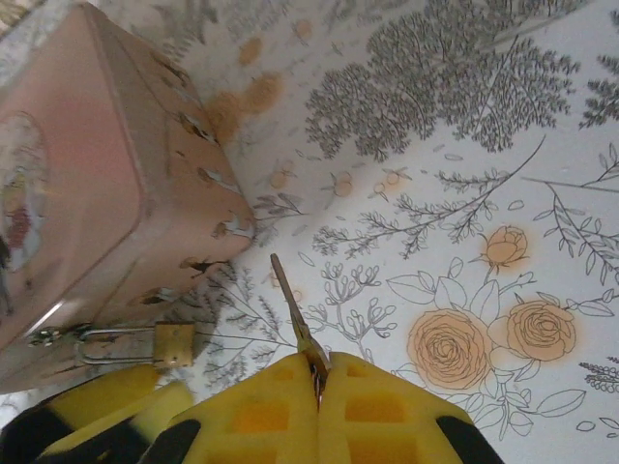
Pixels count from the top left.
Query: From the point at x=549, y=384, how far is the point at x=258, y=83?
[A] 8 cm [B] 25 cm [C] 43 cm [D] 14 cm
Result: B
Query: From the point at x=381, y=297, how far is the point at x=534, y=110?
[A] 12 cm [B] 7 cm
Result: A
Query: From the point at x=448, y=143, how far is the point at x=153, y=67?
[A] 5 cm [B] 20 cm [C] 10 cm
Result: B
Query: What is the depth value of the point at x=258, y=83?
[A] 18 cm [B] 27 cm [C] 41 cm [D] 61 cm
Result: B
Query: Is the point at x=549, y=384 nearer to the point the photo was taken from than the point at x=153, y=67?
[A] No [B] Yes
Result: B
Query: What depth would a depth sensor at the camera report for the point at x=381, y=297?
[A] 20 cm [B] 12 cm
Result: A
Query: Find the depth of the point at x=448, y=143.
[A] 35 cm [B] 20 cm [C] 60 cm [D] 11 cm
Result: B
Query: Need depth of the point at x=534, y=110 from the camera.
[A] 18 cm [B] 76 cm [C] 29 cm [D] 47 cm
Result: A
